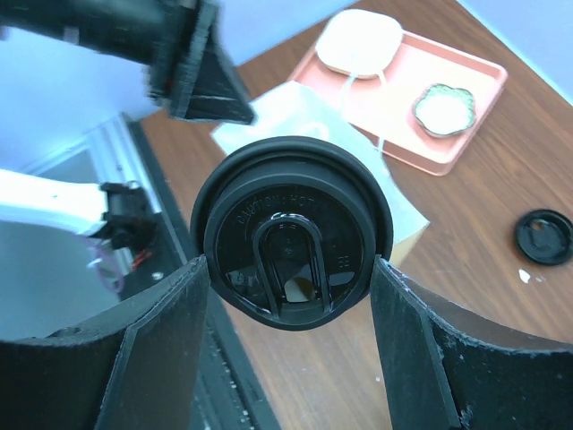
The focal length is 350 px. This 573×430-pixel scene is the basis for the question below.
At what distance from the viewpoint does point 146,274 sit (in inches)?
24.52

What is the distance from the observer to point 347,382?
52.8 centimetres

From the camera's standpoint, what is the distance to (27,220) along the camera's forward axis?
1.471ft

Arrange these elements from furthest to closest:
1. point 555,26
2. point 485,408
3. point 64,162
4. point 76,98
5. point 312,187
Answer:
point 64,162 > point 76,98 > point 555,26 > point 312,187 > point 485,408

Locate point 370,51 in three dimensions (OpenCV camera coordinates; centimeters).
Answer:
(14.6, -32.2, 66.7)

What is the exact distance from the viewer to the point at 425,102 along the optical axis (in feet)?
2.012

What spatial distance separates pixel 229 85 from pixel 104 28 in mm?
99

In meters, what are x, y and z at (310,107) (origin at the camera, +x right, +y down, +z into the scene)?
(0.018, -0.122, 0.380)

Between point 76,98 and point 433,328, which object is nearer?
point 433,328

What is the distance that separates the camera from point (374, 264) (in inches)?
5.43

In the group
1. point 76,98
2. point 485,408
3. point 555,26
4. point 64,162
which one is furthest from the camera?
point 64,162

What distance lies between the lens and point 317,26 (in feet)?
2.503

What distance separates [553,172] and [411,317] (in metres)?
0.641

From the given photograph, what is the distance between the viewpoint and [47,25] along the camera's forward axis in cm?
23.4

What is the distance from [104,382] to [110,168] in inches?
29.72

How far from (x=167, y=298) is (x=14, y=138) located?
0.803 meters

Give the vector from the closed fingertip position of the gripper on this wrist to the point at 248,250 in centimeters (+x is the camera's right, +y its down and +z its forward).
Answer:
(-1.7, -0.6, -0.5)

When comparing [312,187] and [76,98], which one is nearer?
[312,187]

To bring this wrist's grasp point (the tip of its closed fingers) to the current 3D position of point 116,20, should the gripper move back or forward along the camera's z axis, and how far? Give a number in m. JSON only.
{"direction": "forward", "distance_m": 0.096}

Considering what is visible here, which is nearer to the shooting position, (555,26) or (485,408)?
(485,408)

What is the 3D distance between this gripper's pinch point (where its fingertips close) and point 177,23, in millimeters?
208

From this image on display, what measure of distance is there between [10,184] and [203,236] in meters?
0.407

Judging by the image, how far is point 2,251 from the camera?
69.1 centimetres

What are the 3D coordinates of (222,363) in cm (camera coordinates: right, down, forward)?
(-11.4, 22.9, 56.4)

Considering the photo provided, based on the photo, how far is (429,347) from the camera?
0.082 metres

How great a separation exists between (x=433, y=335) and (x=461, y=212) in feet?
1.848

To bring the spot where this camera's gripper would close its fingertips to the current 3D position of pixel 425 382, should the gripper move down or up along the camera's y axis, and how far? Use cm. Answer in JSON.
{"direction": "down", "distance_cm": 2.1}
